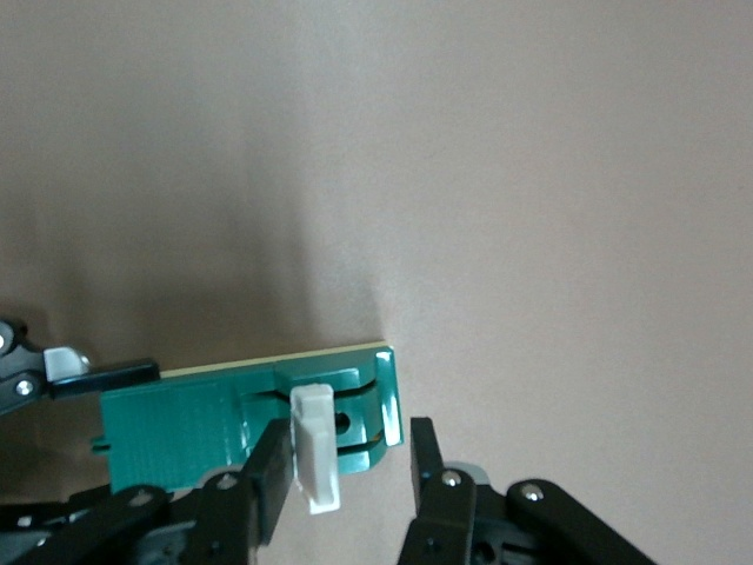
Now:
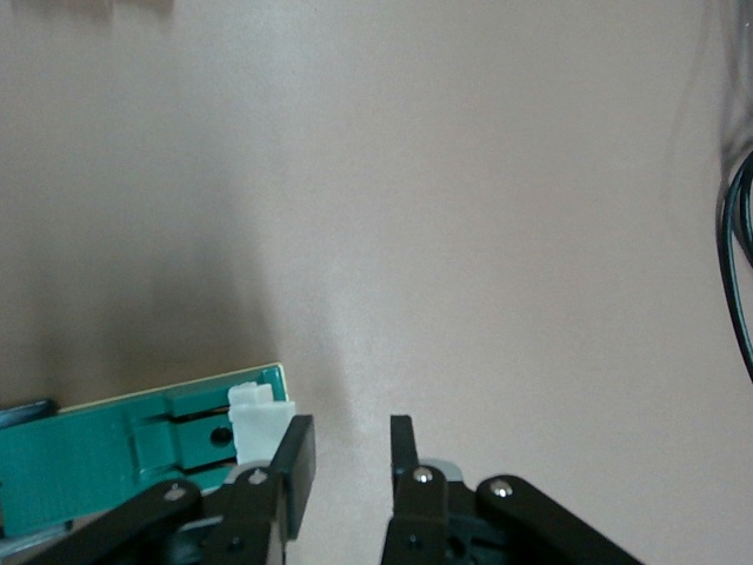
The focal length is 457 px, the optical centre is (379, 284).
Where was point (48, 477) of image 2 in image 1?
[155, 445]
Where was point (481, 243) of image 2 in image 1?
[609, 227]
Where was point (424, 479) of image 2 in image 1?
on the gripper
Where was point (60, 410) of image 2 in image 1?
[163, 373]
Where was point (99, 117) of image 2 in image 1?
[209, 55]
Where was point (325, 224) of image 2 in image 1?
[443, 193]
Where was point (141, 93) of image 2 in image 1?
[254, 30]
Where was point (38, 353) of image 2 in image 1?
[138, 311]
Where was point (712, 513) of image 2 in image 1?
out of view
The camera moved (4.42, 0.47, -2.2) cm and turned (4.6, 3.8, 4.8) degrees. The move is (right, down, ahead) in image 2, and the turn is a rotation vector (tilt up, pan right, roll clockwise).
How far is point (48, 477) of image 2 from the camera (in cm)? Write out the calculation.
Match in image 1: (155, 445)
Lens distortion: small
Without the rotation = (155, 445) rotated by (-4.6, -3.8, -4.8) degrees = (124, 515)
Disparity in x = 124 − 48 = 76 px
Pixels from centre = 124 − 379 = -255 px
Depth = (focal length × move right − pixels from centre × move ahead) ÷ disparity = (457 × 4.42 − (-255) × (-2.2)) ÷ 76 = (2019.94 − 561) ÷ 76 = 1458.94 ÷ 76 = 19.2 cm
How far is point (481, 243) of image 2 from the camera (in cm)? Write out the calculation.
Match in image 1: (609, 227)
Lens distortion: small
Without the rotation = (609, 227) rotated by (-4.6, -3.8, -4.8) degrees = (567, 248)
Disparity in x = 567 − 481 = 86 px
Pixels from centre = 567 − 379 = 188 px
Depth = (focal length × move right − pixels from centre × move ahead) ÷ disparity = (457 × 4.42 − 188 × (-2.2)) ÷ 86 = (2019.94 − (-413.6)) ÷ 86 = 2433.54 ÷ 86 = 28.3 cm
